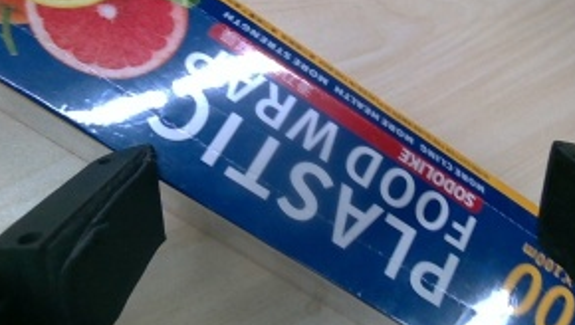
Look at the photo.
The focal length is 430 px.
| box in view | True. |
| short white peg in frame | False. |
